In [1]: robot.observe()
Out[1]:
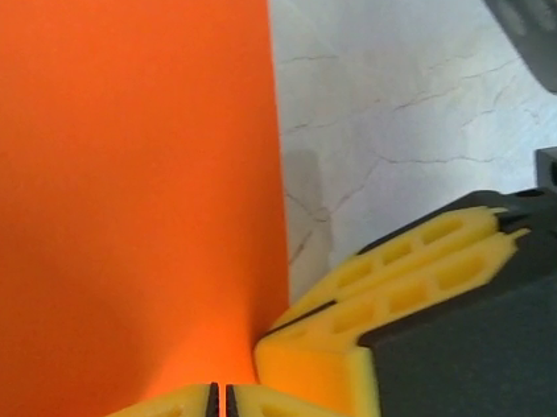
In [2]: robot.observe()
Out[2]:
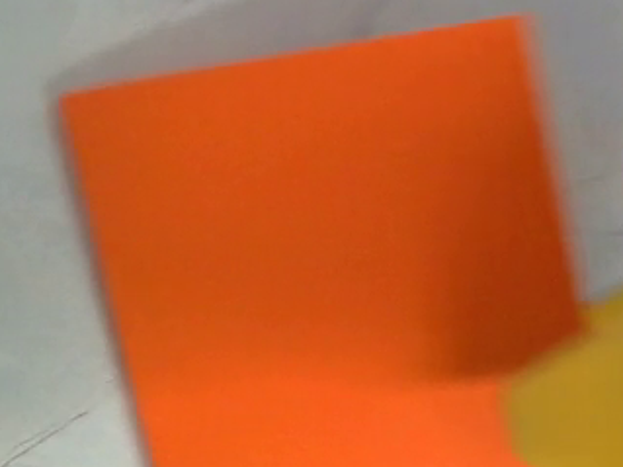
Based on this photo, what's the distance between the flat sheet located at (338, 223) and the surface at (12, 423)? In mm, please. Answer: 72 mm
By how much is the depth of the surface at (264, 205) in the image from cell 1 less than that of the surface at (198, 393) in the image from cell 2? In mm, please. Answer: 30 mm
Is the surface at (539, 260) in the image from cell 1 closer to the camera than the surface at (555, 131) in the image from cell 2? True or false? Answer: True
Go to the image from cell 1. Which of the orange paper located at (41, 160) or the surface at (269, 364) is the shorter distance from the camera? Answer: The orange paper located at (41, 160)
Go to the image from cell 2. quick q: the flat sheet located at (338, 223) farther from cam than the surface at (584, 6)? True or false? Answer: False
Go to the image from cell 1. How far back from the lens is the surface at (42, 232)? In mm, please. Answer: 85 mm
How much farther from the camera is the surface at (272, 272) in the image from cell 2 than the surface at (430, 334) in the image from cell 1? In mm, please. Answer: 68 mm
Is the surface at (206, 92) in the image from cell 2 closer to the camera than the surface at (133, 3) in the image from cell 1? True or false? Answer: False
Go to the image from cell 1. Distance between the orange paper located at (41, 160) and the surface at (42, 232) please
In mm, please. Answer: 13 mm
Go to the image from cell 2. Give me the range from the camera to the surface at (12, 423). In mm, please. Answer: 142 mm
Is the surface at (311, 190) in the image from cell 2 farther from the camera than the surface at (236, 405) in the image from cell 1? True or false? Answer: True
